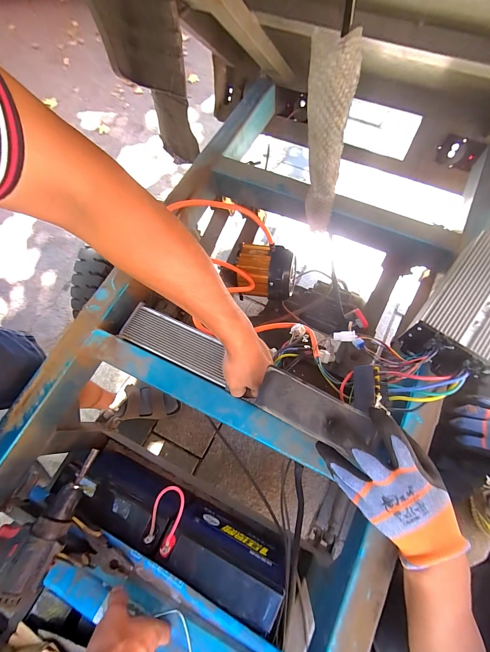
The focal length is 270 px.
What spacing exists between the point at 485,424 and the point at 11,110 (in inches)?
24.79

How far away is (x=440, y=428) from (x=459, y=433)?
0.03 metres

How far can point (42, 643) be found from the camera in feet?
1.28

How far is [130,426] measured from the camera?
0.92 meters

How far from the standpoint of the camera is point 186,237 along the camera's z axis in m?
0.28

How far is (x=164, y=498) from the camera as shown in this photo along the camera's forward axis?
511mm

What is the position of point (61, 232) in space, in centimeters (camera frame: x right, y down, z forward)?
(-81.7, -40.6, 131.2)

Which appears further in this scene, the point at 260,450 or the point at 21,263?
the point at 21,263

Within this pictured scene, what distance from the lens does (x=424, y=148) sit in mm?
766

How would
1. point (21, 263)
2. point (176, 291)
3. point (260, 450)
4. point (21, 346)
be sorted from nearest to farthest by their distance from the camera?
point (176, 291), point (21, 346), point (260, 450), point (21, 263)

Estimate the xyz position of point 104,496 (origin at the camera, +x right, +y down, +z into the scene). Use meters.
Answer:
(-0.256, 0.320, 0.485)

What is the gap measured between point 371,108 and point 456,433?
163.7 cm

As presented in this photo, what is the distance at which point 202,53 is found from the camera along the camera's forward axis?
163.0 centimetres

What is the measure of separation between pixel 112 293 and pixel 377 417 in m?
0.51

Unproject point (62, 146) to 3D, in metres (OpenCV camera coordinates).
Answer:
(-0.133, -0.130, 0.222)

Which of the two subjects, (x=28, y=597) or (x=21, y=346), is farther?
(x=21, y=346)

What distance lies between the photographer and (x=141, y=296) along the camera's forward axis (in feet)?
1.83

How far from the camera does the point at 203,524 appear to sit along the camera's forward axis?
49.3 cm

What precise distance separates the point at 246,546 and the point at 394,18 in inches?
38.92

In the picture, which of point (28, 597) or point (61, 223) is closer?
point (61, 223)

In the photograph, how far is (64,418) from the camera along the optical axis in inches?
21.01

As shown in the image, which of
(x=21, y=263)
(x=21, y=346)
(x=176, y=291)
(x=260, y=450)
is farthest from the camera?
(x=21, y=263)

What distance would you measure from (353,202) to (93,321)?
58.1 cm
